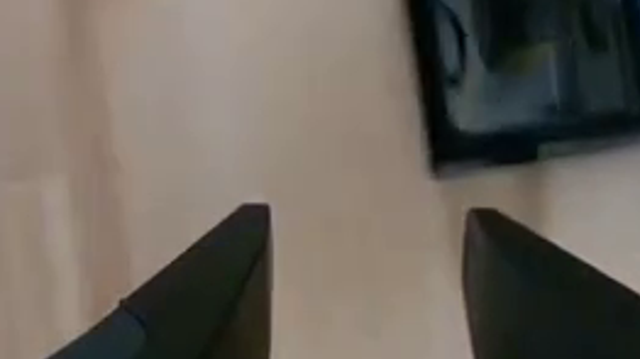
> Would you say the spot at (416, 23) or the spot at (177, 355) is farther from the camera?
The spot at (416, 23).
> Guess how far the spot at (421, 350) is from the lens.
21.1 cm.
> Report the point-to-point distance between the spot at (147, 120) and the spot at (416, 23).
7.4 cm.
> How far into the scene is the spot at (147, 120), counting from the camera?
20.7 cm.
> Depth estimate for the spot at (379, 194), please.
20.9 cm.
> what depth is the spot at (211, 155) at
20.7 cm.
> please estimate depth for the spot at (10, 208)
20.7 cm.
